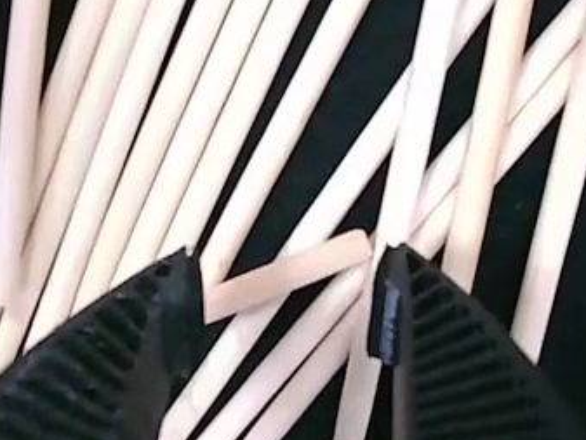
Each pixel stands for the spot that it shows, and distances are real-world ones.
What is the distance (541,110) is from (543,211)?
18 mm

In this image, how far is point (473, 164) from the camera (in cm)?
14.2

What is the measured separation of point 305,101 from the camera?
136 mm

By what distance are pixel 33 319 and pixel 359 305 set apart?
0.201 ft

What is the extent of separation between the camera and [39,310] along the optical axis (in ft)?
0.481

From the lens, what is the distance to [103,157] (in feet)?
0.448

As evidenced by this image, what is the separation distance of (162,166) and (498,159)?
60 mm

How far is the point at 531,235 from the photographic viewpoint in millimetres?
147

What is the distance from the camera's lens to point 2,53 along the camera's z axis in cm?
13.6

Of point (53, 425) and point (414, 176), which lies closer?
point (53, 425)

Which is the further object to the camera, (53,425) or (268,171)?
(268,171)

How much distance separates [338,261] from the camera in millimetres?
146

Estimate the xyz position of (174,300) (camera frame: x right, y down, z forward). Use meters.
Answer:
(-0.018, 0.012, 0.121)

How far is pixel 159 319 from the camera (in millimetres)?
115

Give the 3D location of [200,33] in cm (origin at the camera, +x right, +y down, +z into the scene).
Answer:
(-1.5, -3.1, 13.0)

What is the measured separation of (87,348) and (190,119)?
4.5 cm

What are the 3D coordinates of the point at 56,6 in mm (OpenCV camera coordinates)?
(-41, -37, 133)

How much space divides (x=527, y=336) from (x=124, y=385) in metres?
0.083

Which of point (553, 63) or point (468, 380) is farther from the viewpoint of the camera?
point (553, 63)

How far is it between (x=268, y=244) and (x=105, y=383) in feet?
0.170

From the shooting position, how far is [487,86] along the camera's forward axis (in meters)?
0.139
